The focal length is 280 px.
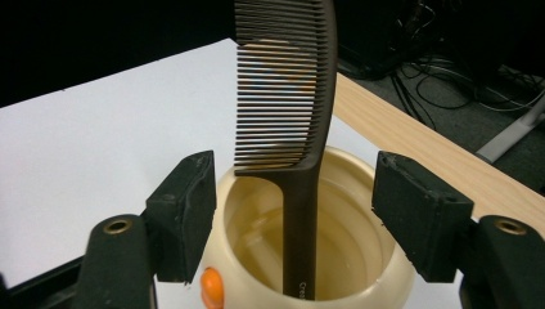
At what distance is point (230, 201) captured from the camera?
0.429ft

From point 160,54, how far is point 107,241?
52.0 cm

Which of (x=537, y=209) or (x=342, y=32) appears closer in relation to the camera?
(x=537, y=209)

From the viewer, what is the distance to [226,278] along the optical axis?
109mm

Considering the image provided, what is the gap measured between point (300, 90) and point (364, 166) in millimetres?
68

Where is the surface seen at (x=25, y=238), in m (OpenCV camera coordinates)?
(-0.197, 0.067, 0.222)

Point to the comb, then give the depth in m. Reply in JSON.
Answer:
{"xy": [292, 97], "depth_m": 0.097}

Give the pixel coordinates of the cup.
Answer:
(334, 258)

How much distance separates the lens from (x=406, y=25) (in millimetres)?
1518

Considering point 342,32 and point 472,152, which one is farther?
point 342,32

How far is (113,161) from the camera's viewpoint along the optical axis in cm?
27.7

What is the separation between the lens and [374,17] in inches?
54.78

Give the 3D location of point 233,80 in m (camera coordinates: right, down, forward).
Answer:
(-0.051, -0.100, 0.374)

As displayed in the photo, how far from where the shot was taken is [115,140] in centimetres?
29.5

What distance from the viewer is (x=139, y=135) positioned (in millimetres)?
301

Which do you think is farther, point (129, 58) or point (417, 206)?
point (129, 58)

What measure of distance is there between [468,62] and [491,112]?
0.284 meters

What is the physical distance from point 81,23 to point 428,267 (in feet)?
1.750

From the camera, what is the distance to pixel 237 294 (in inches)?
4.17
